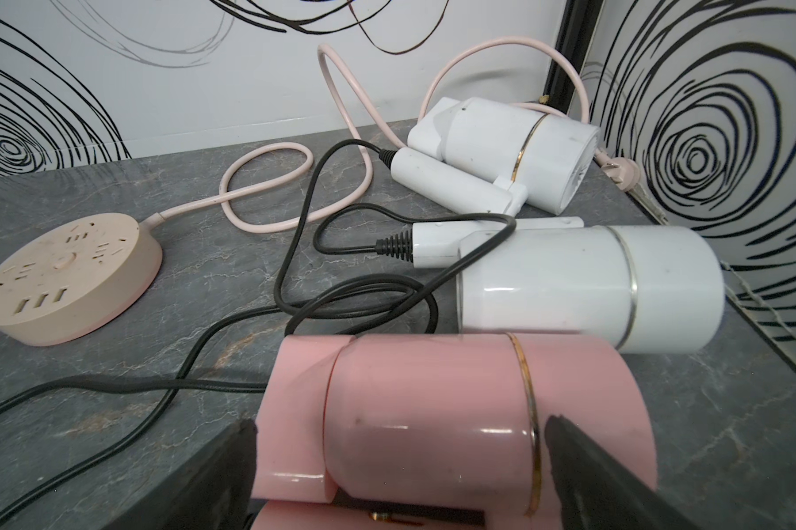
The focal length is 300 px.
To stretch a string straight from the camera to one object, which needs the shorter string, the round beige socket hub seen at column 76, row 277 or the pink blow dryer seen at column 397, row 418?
the pink blow dryer
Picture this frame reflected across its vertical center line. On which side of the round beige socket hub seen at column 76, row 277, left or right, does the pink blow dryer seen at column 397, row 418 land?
left
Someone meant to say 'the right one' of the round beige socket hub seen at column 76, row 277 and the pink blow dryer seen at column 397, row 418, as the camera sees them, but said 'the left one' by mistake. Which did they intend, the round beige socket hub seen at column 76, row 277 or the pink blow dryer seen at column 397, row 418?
the pink blow dryer
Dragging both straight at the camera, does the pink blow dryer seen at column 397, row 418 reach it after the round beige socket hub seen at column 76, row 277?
no
